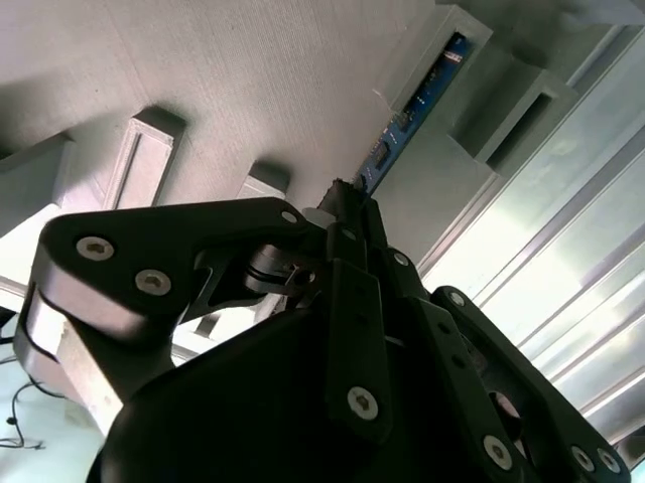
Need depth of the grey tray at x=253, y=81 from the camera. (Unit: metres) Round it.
Roughly 0.15 m from the viewpoint.
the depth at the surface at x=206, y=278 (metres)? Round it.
It's roughly 0.10 m from the lens.
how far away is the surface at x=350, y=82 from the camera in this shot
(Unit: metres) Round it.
Roughly 0.15 m.
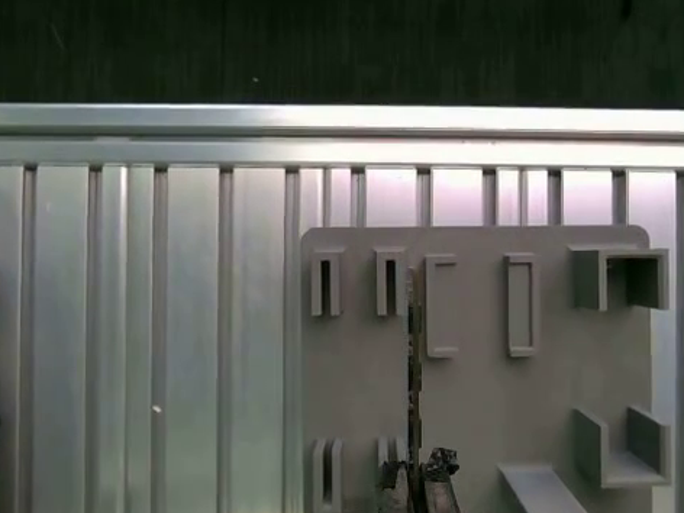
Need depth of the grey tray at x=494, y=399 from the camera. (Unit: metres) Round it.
Roughly 0.33 m from the viewpoint.
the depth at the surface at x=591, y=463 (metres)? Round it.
It's roughly 0.31 m from the lens.
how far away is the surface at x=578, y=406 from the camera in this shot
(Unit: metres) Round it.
Roughly 0.33 m.
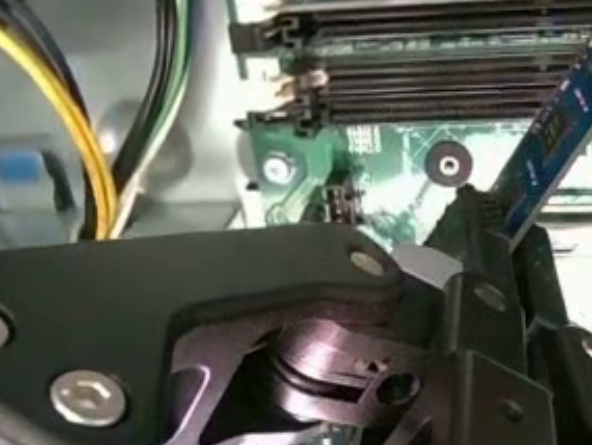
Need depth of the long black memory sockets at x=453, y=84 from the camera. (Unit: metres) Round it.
Roughly 0.19 m from the viewpoint.
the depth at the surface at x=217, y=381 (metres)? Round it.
It's roughly 0.10 m from the lens.
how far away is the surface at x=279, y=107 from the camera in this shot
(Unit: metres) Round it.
Roughly 0.20 m.
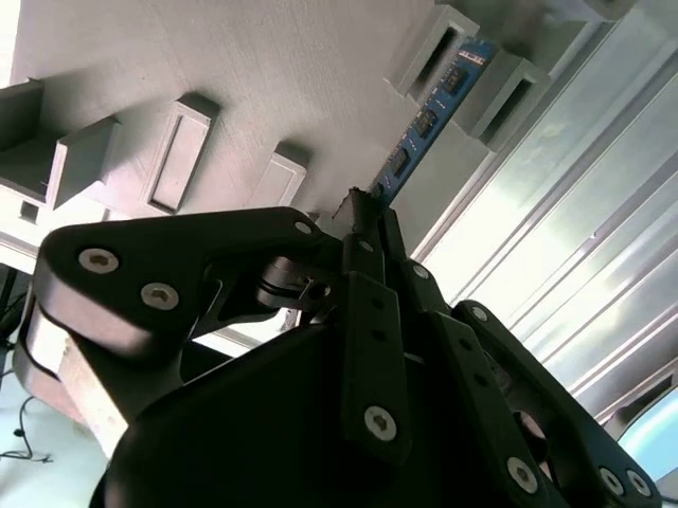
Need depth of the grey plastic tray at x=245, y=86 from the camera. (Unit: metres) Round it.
Roughly 0.19 m from the viewpoint.
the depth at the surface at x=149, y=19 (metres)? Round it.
It's roughly 0.17 m from the lens.
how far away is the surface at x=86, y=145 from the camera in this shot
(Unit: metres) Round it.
Roughly 0.18 m.
